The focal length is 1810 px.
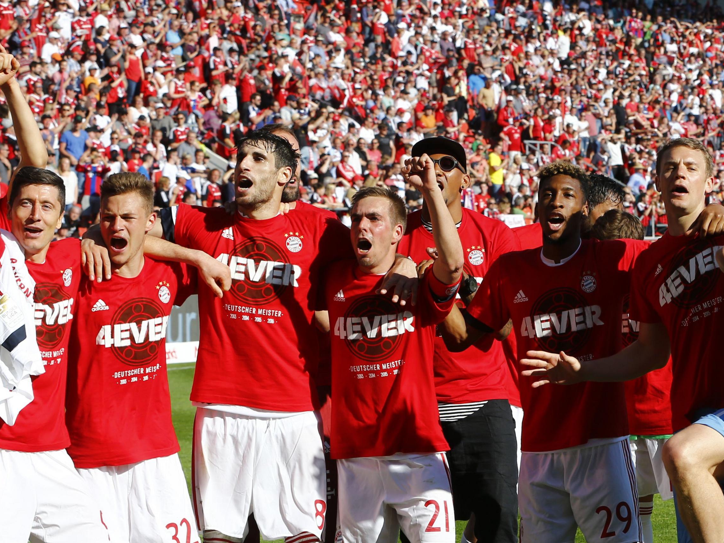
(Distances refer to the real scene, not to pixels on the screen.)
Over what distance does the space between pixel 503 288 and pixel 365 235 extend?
2.87 feet

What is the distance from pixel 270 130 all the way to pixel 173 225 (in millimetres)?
1349

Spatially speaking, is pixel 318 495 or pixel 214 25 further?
pixel 214 25

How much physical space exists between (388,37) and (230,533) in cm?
4396

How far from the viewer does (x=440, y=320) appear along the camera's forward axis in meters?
9.19

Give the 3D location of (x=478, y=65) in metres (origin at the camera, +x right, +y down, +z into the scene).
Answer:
(3.50, -6.18, 54.28)

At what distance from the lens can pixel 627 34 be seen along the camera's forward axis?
66.5 m

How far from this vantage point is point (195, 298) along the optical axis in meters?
26.3

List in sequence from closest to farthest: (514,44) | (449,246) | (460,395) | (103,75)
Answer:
(449,246), (460,395), (103,75), (514,44)

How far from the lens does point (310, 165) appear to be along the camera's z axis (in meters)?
37.9

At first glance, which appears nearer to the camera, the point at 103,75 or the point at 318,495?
the point at 318,495

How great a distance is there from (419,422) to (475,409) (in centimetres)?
115

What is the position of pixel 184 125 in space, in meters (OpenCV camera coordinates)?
(-3.50, -2.86, 35.60)

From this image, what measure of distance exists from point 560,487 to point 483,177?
3536cm

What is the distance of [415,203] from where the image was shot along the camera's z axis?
39.0 meters

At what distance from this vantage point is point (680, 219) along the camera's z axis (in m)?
9.07

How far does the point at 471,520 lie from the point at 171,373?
55.1ft

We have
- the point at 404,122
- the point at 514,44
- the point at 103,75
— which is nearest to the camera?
the point at 103,75

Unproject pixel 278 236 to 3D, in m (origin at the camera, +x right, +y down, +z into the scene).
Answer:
(-0.45, -0.19, 9.87)

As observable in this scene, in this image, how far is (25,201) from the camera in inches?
347

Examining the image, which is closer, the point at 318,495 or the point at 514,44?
the point at 318,495

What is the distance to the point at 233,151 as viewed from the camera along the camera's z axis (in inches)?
836

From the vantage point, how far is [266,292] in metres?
9.68
